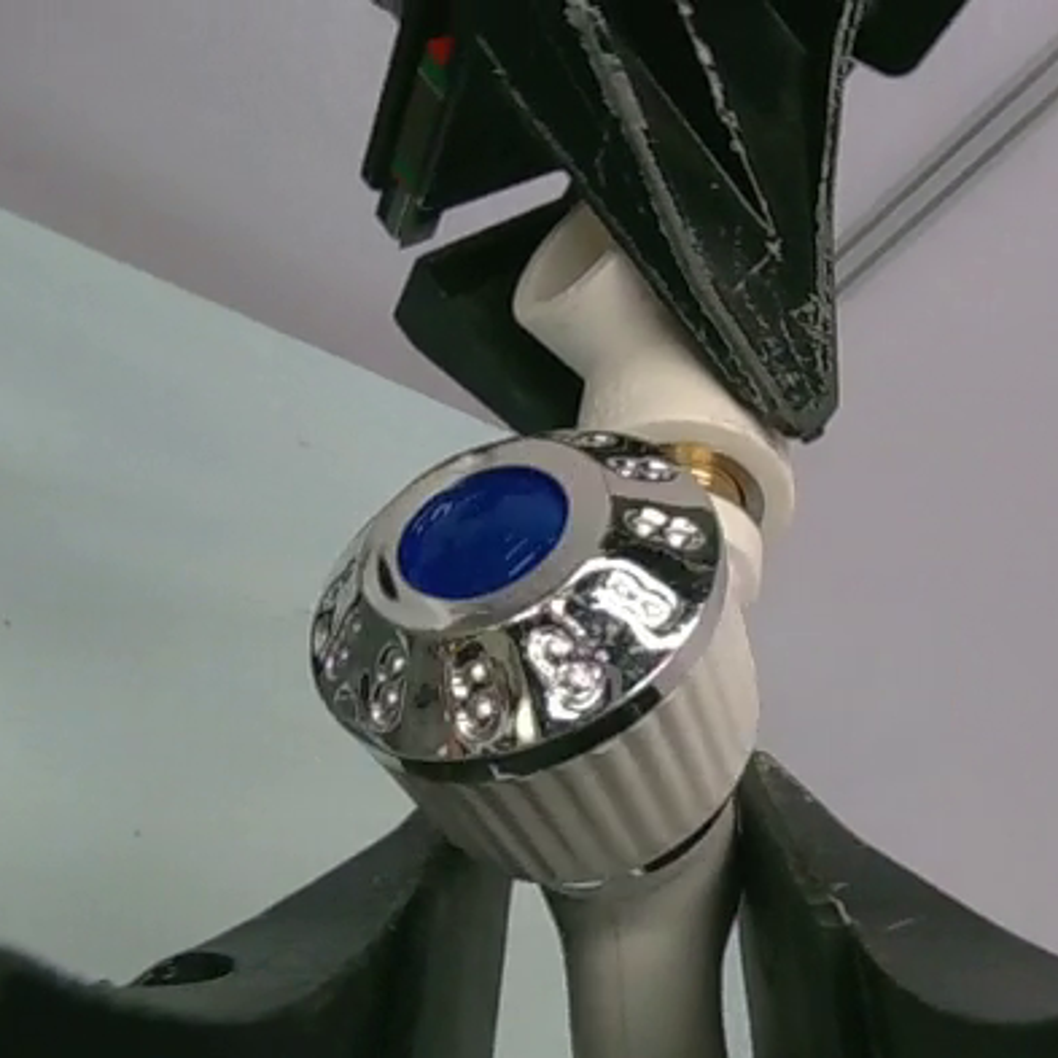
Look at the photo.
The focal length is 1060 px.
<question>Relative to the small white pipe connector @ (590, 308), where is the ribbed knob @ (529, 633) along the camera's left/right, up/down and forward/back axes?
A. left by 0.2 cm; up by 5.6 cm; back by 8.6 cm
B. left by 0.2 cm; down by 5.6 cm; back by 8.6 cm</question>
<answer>B</answer>
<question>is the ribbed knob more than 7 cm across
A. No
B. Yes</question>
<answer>A</answer>
